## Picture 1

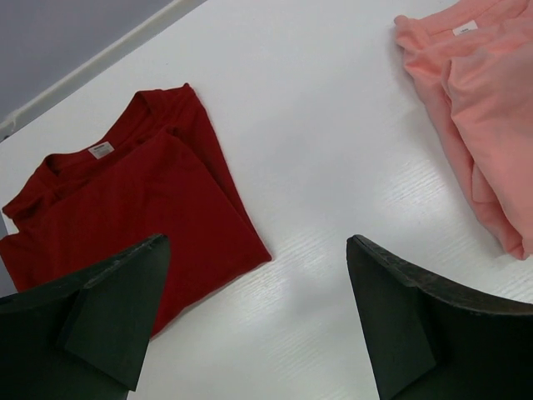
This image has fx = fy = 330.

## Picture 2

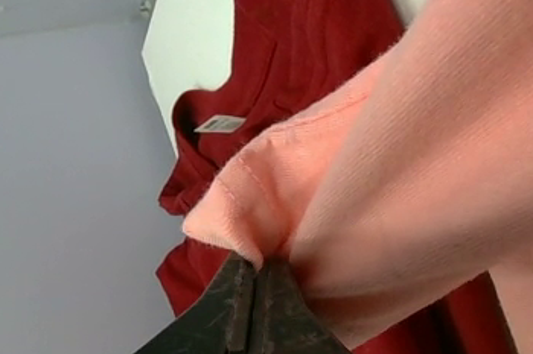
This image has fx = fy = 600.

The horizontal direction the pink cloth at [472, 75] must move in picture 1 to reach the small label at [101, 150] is left.
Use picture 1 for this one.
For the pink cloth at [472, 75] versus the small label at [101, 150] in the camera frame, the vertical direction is up.
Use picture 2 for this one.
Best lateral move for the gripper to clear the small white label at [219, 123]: right.
